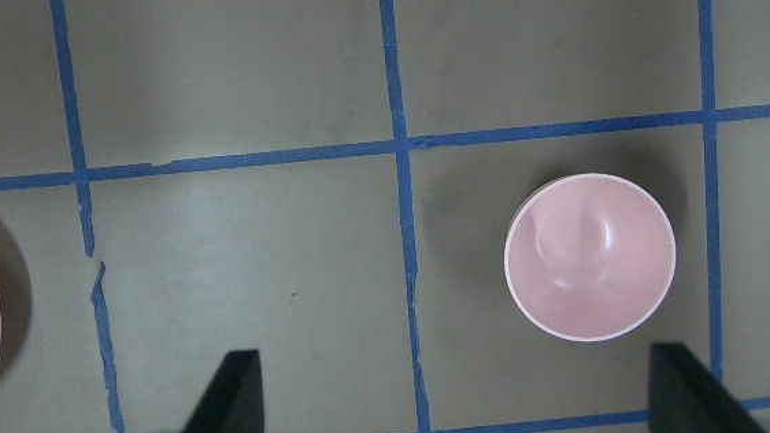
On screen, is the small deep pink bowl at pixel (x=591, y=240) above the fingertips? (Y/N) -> Y
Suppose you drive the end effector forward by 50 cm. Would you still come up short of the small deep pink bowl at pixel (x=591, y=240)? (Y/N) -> N
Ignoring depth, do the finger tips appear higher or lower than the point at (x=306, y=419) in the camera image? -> higher
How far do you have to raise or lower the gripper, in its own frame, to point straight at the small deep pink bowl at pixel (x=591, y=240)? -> down 5.9 cm
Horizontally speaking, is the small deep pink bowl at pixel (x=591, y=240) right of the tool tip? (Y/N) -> Y
